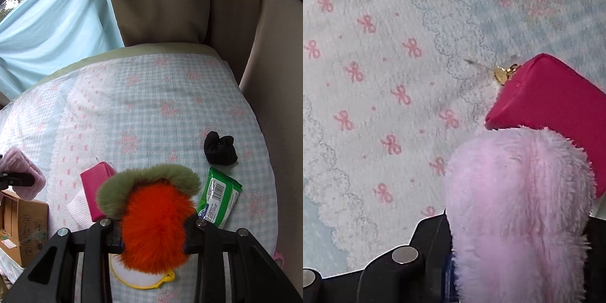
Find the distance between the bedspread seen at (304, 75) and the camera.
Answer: Close to 248 mm.
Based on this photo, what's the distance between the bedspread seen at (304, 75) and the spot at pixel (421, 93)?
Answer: 95 mm
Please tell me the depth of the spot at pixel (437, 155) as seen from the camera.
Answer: It's roughly 263 mm from the lens.
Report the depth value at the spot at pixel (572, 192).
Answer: The depth is 82 mm.
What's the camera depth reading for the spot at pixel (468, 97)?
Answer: Maybe 263 mm.
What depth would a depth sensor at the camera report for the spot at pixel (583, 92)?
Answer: Depth: 227 mm.
